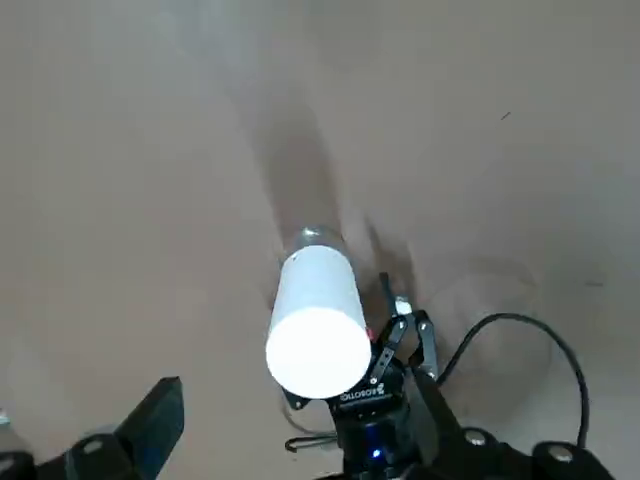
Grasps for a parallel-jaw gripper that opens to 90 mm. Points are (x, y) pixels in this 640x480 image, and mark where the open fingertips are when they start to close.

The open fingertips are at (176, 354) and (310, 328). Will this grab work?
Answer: No

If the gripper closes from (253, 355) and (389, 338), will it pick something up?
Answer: Yes

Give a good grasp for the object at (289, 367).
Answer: [[254, 330], [381, 326]]

